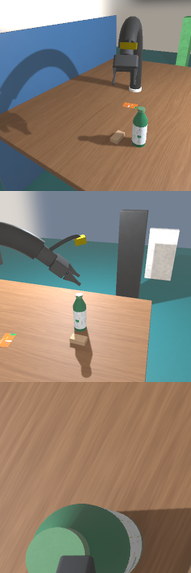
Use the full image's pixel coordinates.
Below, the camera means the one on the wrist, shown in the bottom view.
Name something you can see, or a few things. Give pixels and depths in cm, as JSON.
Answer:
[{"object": "bottle", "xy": [99, 539], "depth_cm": 27.3}]

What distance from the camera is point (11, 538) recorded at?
1.446ft

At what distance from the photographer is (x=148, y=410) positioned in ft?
1.417

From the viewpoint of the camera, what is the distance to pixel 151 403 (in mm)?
432

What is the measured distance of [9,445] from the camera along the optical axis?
0.452 m

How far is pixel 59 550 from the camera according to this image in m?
0.245
